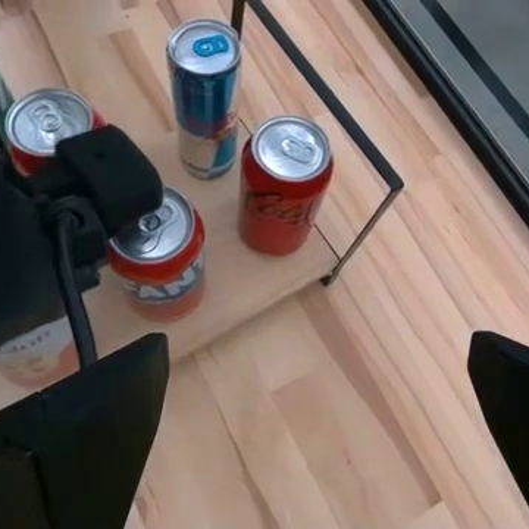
Query: Moving sideways at a steady speed, the silver-topped can at 157,247 would exit the picture quickest by heading which way, left or right?
Result: left
Query: Would a coin placed midway between the red can at 288,153 and the blue can at 203,49 be on the left of the blue can at 203,49 in the photo?
Result: no
Query: A hand reaching in from which edge of the photo is less likely to knock the silver-topped can at 157,247, right or left?
Result: right
Query: Wiping the photo from its left edge toward its right edge, which gets reached sooner, the blue can at 203,49 or the red can at 288,153?
Result: the blue can
